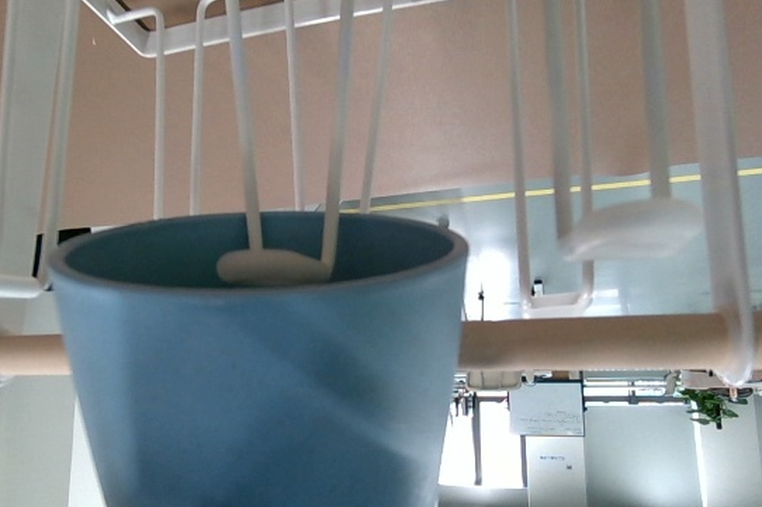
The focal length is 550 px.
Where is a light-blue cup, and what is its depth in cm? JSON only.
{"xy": [266, 423], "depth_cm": 8.9}
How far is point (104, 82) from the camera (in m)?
0.321
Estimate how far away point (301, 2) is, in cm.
24.9
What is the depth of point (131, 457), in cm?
9.5
